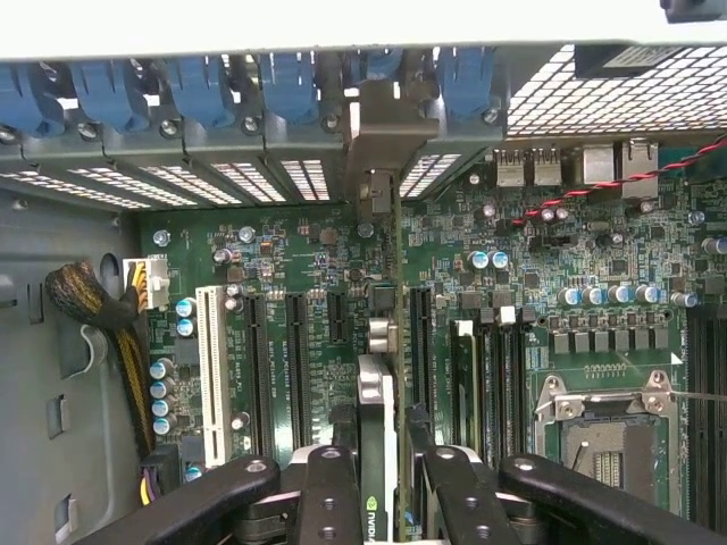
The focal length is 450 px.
Input: Where in the image can you see the gpu?
Output: (377, 455)
Input: What distance is the spot at (679, 214) from the camera at?
Output: around 0.228 meters
Input: Camera distance of the green motherboard at pixel (308, 285)?
Output: around 0.222 meters
Input: the spot at (139, 328) or the spot at (140, 51) nearer to camera
Output: the spot at (140, 51)
